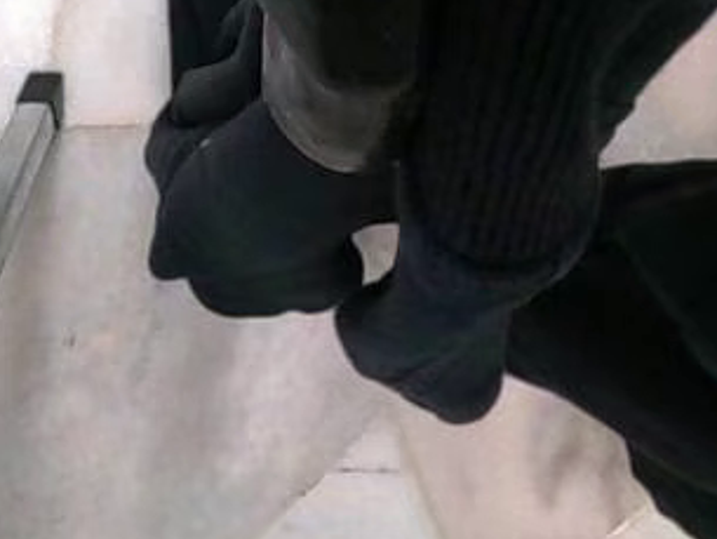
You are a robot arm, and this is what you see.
Q1. Please tell me the depth of the spot at pixel x=43, y=271 as seen from the camera. Give it in centimetres. Roughly is fine. Write numbers in words.
A1. sixty-two centimetres

Q2. Range to the spot at pixel x=12, y=530, in centimetres? Roughly is fine. Write numbers in words.
A2. sixty-four centimetres

Q3. I want to know how far the spot at pixel x=438, y=481 is from the camera. Give it in centimetres. Roughly is fine. Write numbers in words.
A3. sixty-five centimetres

Q4. Could you estimate how far the spot at pixel x=128, y=366 is from the camera, in centimetres? Roughly is fine. Write numbers in words.
A4. sixty-three centimetres

